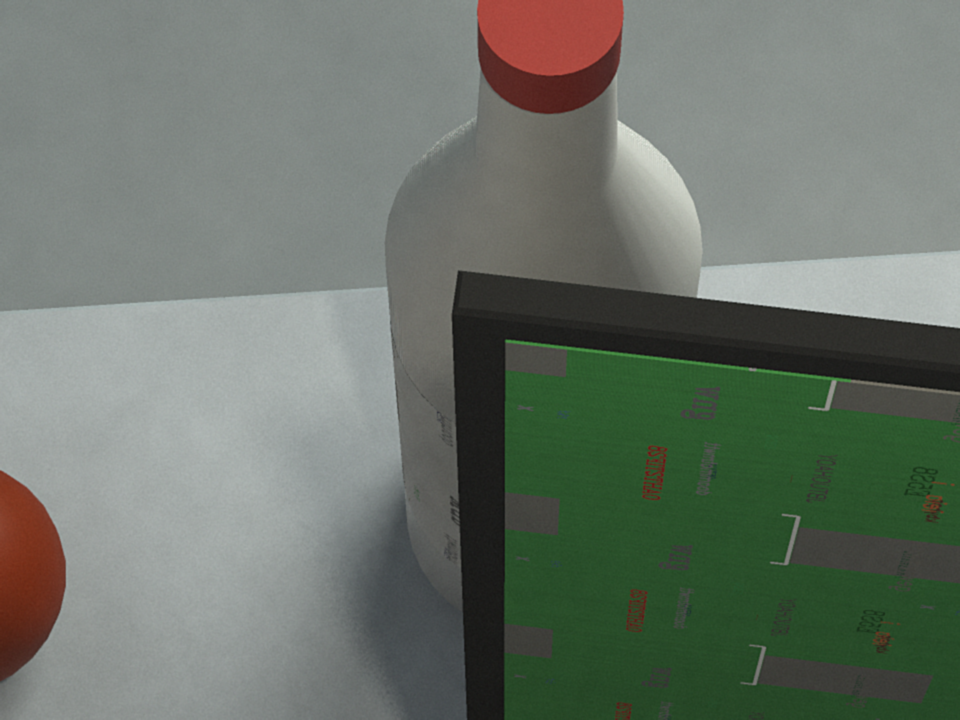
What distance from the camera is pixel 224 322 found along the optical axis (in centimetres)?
93.0

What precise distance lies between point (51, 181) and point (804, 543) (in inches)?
56.24

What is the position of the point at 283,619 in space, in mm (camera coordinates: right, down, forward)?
(-57, 75, 894)

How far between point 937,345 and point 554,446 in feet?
0.27

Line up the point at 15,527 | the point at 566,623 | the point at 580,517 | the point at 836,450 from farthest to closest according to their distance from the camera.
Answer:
the point at 15,527
the point at 566,623
the point at 580,517
the point at 836,450

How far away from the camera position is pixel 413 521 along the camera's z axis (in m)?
0.87

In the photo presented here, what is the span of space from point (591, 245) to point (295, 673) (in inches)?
9.51

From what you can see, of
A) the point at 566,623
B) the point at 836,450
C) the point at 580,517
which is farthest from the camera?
the point at 566,623

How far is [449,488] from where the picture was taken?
0.80 m

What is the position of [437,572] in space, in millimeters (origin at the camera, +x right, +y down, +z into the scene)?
(-12, 61, 880)

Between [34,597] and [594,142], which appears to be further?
[34,597]

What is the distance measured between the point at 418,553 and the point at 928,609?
0.991ft

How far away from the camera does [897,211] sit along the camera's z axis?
1952mm

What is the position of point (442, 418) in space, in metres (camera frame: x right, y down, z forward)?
(-0.009, 0.014, 0.759)

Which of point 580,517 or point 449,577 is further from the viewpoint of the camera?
point 449,577

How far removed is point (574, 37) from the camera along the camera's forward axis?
62.6cm

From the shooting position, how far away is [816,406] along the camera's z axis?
52.0 cm

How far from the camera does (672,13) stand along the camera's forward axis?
200.8 cm

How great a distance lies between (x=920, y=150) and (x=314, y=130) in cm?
38.9

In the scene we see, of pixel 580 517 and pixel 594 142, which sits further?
pixel 594 142

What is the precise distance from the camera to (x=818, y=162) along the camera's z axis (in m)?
1.97

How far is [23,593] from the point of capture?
843mm

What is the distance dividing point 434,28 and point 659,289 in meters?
1.31
